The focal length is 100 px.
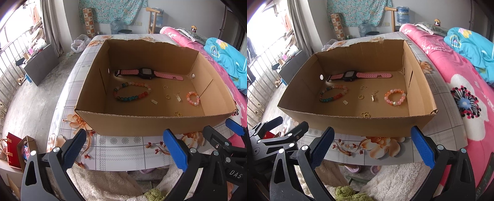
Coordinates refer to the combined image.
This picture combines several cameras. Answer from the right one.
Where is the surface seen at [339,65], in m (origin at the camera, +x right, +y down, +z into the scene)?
(-0.111, -0.120, 0.280)

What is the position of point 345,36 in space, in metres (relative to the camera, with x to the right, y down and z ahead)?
(-0.612, -1.438, 1.655)

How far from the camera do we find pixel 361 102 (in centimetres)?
23.5

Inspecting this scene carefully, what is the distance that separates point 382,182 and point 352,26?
2246 millimetres

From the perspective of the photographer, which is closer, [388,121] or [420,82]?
[388,121]

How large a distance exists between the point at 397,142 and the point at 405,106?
0.272 ft

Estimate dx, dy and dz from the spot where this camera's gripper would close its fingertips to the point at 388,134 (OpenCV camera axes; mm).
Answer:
(25, 18, 20)

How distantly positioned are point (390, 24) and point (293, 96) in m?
2.032

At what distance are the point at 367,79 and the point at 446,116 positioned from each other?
239 millimetres

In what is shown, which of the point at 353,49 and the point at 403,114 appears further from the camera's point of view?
the point at 353,49

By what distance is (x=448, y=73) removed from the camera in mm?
225

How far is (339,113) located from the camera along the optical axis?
22.4 centimetres

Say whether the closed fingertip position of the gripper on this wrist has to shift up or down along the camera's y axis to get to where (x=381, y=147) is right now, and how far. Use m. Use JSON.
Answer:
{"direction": "down", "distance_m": 0.050}

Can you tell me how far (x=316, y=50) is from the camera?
1.441m

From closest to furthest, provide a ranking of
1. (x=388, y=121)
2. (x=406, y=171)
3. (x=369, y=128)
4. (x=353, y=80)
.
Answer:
(x=388, y=121) < (x=369, y=128) < (x=406, y=171) < (x=353, y=80)

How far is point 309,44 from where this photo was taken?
50.43 inches

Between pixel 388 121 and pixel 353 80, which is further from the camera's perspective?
pixel 353 80

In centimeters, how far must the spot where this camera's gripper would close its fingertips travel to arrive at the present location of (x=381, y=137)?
6.1

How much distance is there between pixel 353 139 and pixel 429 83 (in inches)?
9.22

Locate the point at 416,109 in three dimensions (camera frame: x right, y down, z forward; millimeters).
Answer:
(71, 12, 144)

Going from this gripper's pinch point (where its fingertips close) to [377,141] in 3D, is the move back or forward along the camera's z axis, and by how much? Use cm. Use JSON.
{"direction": "forward", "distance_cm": 4.6}

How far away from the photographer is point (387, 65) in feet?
0.899

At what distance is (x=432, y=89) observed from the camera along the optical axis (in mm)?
208

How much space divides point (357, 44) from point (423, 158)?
0.931ft

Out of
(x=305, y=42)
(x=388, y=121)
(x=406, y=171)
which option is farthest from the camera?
(x=305, y=42)

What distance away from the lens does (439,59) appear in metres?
0.267

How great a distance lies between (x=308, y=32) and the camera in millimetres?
1087
